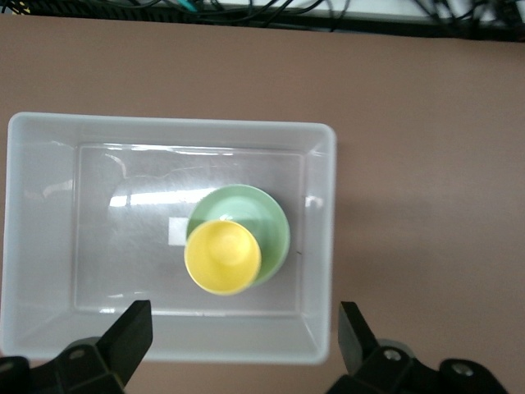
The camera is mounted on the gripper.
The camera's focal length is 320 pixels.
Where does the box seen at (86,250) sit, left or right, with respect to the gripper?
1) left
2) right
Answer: 1
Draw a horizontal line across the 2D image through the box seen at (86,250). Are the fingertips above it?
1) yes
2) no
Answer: 2
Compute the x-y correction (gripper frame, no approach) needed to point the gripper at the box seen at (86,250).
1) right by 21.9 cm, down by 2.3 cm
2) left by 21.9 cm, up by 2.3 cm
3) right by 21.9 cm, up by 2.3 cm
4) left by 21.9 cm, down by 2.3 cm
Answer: 4
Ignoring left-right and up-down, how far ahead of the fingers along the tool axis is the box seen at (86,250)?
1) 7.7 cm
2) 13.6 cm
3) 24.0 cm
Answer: 3
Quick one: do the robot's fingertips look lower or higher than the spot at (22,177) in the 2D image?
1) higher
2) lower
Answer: 2
